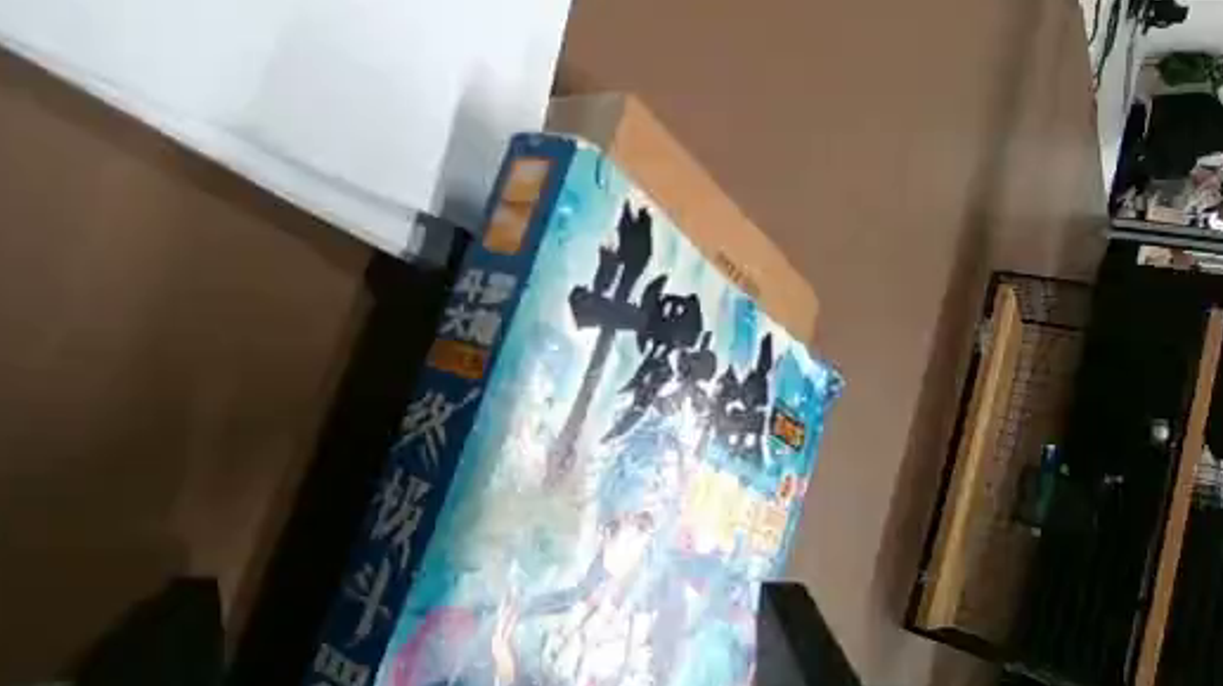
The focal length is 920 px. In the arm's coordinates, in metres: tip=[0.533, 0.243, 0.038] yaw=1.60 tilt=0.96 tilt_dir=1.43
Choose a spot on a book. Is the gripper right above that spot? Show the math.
Book: pixel (531, 668)
Spot straight below the gripper: (481, 588)
Error right in the image ~ 0.012 m
Error up in the image ~ -0.023 m
Image right, in the arm's axes = (cos(yaw), sin(yaw)) = (cos(1.60), sin(1.60)) = (-0.029, 1.000)
Image up, in the arm's axes = (-sin(yaw), cos(yaw)) = (-1.000, -0.029)
Move = error right * image right + error up * image up = 0.012 * (-0.029, 1.000) + (-0.023) * (-1.000, -0.029) = (0.023, 0.013) m
New position = tip + move = (0.533, 0.243) + (0.023, 0.013) = (0.556, 0.256) m
Distance to move = sqrt(0.023**2 + 0.013**2) = 0.026 m
Lined up (within 0.02 m)? 0.026 >= 0.02, so no
